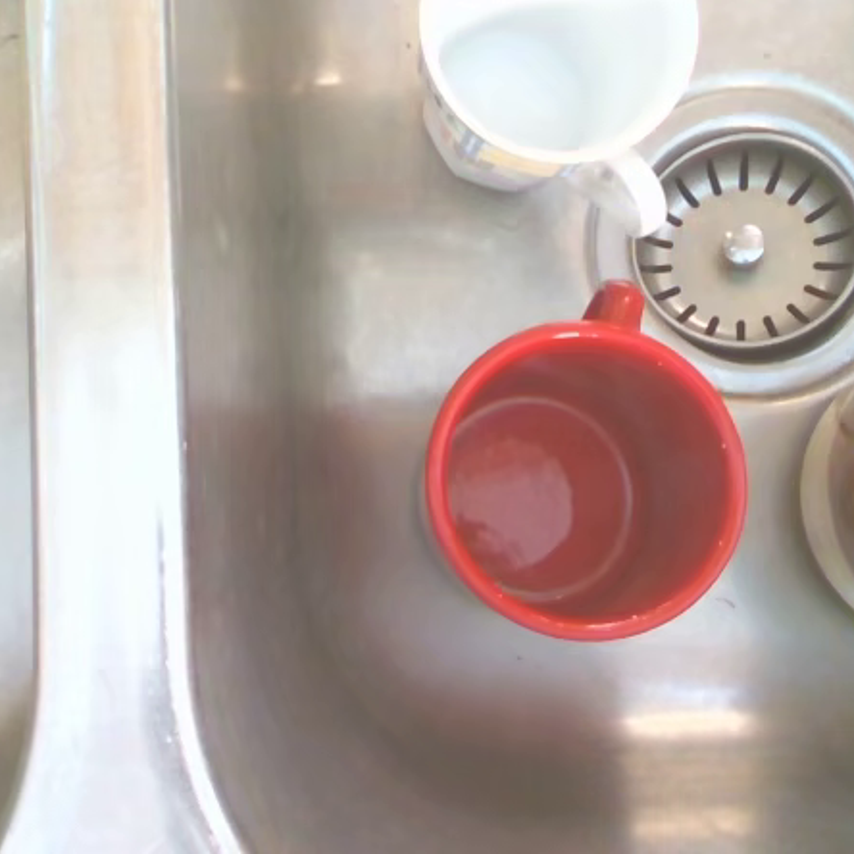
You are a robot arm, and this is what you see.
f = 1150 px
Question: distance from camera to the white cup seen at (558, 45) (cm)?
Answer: 40.6

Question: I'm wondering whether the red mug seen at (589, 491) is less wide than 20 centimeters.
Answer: Yes

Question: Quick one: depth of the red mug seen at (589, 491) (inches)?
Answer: 16.8

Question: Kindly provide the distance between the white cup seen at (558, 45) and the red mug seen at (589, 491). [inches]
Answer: 6.3

